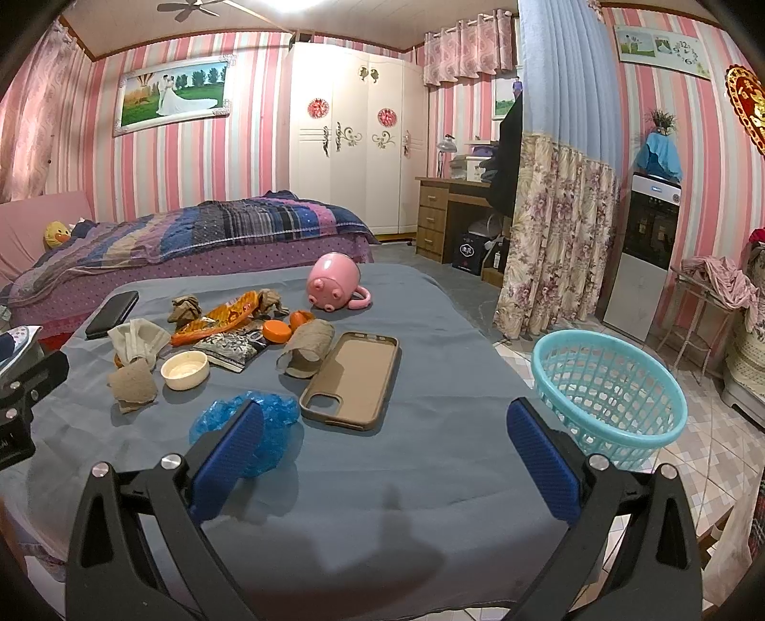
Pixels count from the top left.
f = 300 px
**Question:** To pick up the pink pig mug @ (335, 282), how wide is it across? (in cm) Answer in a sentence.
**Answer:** The pink pig mug @ (335, 282) is roughly 8.3 centimetres across.

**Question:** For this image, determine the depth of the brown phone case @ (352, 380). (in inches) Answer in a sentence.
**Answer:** The brown phone case @ (352, 380) appears at a camera distance of 11.9 inches.

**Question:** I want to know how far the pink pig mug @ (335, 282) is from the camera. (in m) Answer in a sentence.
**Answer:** The range from the camera to the pink pig mug @ (335, 282) is 0.422 metres.

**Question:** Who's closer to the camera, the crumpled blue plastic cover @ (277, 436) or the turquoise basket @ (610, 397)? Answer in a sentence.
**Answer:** The nearer to the camera, of the crumpled blue plastic cover @ (277, 436) and the turquoise basket @ (610, 397), is the crumpled blue plastic cover.

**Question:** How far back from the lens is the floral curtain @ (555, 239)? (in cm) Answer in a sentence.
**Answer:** From the lens, the floral curtain @ (555, 239) is about 111.7 centimetres away.

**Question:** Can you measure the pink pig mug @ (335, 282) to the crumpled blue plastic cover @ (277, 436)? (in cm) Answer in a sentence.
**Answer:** In the real scene, the pink pig mug @ (335, 282) and the crumpled blue plastic cover @ (277, 436) are separated by 26.6 centimetres, point to point.

